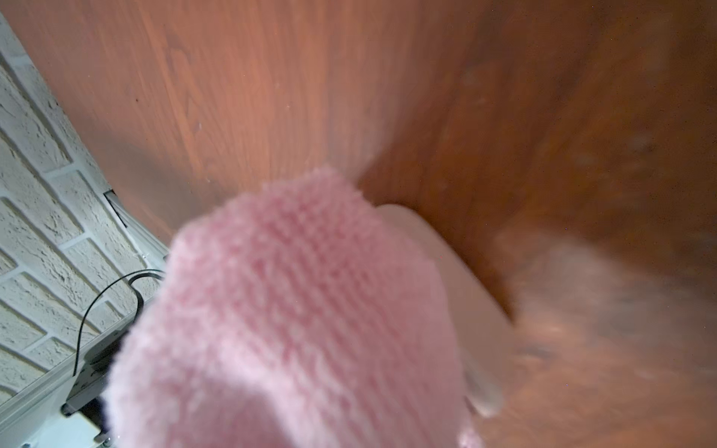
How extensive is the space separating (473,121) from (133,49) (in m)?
0.185

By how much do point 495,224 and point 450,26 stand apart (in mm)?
48

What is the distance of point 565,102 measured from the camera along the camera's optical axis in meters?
0.053

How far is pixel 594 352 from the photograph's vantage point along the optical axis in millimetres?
77

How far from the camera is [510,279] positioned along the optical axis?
80 mm

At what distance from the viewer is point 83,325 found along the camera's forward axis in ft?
1.792

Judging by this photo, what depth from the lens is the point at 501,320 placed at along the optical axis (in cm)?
8.3

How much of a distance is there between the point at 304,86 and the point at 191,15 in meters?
0.062

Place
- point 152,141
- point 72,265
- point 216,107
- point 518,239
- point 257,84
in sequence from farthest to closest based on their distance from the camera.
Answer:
point 72,265 > point 152,141 > point 216,107 > point 257,84 > point 518,239

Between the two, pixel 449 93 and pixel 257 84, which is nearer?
pixel 449 93

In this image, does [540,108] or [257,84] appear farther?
[257,84]

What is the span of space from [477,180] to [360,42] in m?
0.047

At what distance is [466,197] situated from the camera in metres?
0.074

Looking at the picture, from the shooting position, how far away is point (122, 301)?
1.955 feet

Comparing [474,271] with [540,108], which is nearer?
[540,108]

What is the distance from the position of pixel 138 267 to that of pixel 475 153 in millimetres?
755

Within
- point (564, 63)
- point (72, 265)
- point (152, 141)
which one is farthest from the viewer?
point (72, 265)

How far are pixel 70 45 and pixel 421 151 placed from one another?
0.288 metres

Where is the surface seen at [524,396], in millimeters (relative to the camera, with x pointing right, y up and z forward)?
(66, -64, 103)

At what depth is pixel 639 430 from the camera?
83 millimetres

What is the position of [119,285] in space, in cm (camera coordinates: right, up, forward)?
(-55.7, -13.3, 56.9)

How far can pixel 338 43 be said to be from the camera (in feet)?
0.236

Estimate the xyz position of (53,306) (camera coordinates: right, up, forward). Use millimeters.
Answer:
(-624, -157, 495)
